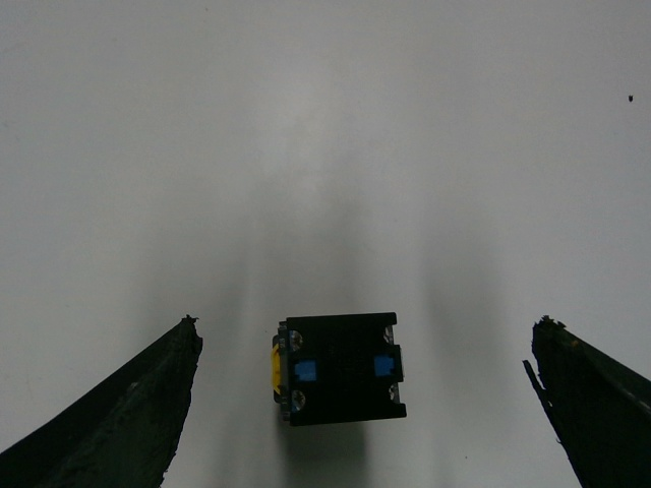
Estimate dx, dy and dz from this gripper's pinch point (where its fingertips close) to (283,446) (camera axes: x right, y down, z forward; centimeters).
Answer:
(-2.6, 6.1, 6.8)

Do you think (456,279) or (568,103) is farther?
(568,103)

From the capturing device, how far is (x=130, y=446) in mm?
70

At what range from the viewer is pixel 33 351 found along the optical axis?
0.174m

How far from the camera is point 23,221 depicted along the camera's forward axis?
0.192 meters

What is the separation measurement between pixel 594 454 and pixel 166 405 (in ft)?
0.281

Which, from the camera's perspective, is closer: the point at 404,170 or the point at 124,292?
the point at 124,292

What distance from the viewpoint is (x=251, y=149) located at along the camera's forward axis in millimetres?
214

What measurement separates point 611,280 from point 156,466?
225mm

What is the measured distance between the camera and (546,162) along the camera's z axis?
0.228 meters

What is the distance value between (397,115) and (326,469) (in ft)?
0.598

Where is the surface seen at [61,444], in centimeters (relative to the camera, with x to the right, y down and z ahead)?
(-4.0, 2.9, 6.0)

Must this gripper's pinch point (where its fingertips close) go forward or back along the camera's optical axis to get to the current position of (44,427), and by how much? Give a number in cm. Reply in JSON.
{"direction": "back", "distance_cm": 3.7}

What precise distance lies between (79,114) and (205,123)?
6.6cm

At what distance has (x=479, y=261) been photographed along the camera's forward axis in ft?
0.673

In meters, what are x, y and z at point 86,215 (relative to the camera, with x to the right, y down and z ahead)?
(-0.116, -0.017, 0.196)

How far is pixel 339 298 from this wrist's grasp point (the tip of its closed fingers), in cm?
9.1

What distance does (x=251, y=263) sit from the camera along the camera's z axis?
0.195 metres

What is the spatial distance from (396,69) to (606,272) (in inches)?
6.33

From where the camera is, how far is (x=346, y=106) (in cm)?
22.8

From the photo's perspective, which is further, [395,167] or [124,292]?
[395,167]

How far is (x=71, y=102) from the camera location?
8.44 inches

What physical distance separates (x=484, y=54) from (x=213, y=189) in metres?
0.184

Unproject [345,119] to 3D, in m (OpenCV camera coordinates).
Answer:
(0.011, -0.072, 0.225)

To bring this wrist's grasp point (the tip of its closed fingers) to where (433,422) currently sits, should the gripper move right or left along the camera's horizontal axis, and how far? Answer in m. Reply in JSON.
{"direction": "right", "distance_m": 0.039}
